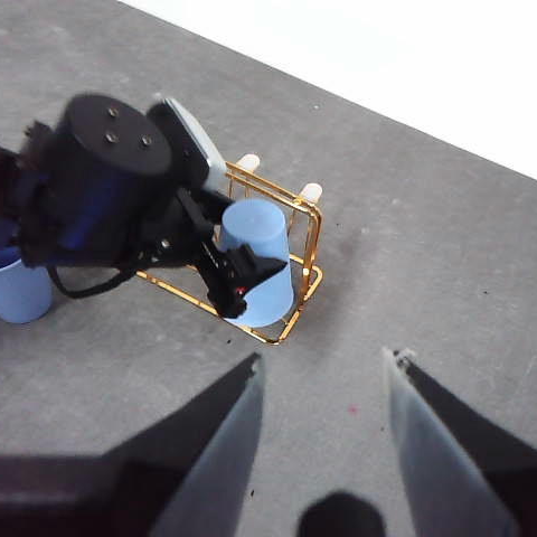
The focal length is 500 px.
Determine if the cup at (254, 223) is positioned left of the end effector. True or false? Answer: True
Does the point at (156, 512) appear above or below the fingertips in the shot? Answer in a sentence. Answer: The point at (156, 512) appears below the fingertips in the shot.
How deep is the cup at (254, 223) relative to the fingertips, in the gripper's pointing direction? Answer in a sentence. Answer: In the pointing direction, the distance still to close between the jaws and the cup at (254, 223) is 25.9 centimeters.
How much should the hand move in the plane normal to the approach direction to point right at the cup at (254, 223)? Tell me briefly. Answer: Go 6.1 centimeters left and 3.7 centimeters down.
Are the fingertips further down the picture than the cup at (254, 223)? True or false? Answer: True.
